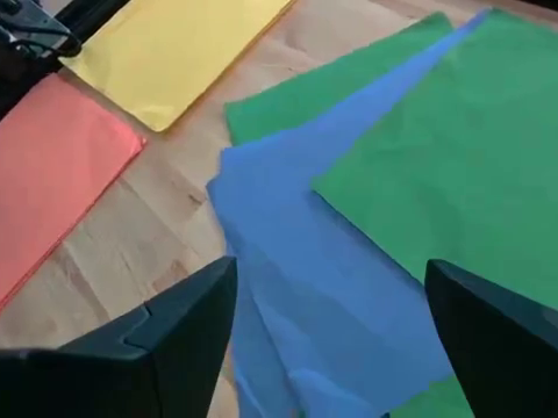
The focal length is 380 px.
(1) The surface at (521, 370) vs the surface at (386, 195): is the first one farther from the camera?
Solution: No.
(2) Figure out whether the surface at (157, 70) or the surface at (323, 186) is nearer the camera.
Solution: surface at (323, 186)
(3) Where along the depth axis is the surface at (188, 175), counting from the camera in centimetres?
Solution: 36.4
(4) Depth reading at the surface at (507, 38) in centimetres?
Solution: 30.7
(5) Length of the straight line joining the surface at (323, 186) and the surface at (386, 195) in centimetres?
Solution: 5.1
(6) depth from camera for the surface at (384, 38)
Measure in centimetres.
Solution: 35.4
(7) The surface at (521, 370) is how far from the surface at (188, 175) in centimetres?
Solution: 33.1
